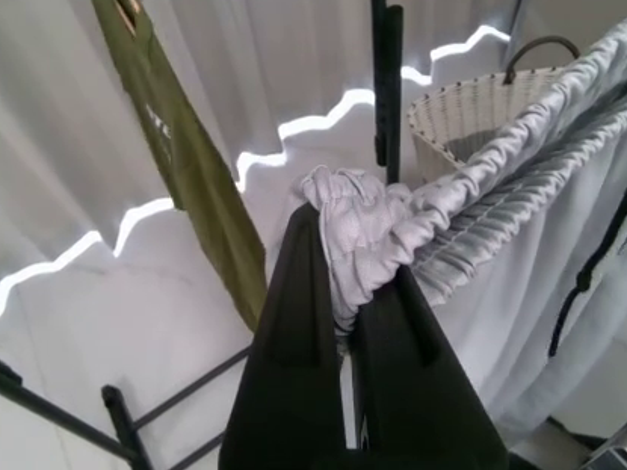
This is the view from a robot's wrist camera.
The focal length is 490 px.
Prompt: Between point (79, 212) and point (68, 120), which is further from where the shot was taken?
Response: Comparing how far point (68, 120) and point (79, 212) are from the camera, the farther is point (79, 212).

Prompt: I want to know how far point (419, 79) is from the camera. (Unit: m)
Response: The photo places point (419, 79) at a depth of 1.7 metres.

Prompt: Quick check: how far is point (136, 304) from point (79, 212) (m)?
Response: The actual distance between point (136, 304) and point (79, 212) is close to 0.3 metres.

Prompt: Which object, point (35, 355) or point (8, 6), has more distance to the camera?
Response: In this photo, of point (35, 355) and point (8, 6), the more distant one is point (35, 355).

